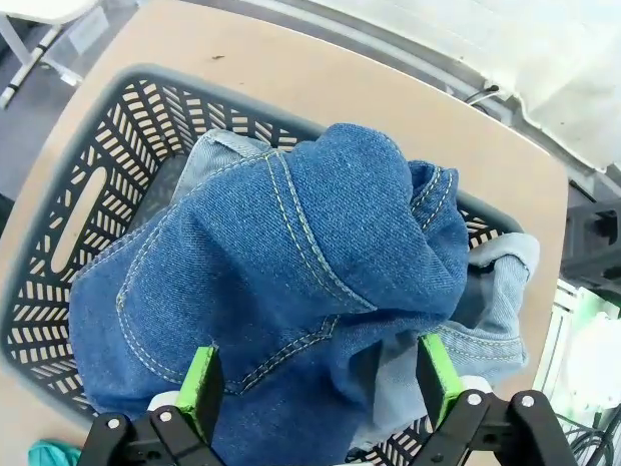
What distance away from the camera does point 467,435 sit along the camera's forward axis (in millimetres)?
78

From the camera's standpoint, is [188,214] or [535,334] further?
[535,334]

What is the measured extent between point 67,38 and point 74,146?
151.2cm

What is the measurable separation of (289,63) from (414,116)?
14.6 cm

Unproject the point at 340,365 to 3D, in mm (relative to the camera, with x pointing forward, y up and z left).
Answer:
(182, -70, -16)

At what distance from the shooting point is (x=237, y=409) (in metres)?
0.183

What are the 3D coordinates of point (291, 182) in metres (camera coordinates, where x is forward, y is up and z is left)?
(0.143, 0.020, 0.007)

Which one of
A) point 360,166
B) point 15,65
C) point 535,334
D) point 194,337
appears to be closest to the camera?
point 360,166

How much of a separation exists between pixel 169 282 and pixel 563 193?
450 millimetres

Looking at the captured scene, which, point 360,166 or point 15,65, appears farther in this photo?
point 15,65

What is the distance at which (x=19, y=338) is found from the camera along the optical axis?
0.179m

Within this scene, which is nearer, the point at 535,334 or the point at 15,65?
the point at 535,334

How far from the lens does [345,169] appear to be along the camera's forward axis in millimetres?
139

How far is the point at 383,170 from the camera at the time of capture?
0.134 m

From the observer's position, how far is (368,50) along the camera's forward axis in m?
1.391

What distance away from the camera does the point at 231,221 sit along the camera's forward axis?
0.146m

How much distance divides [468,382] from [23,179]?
157.7cm

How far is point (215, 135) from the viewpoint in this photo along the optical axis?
226mm

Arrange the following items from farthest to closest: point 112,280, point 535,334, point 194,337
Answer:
point 535,334 > point 112,280 > point 194,337

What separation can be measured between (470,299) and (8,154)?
1683 millimetres

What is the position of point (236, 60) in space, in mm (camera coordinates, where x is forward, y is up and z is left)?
(355, 186, 79)

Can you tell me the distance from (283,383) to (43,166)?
1.077 ft

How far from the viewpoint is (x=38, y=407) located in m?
0.255
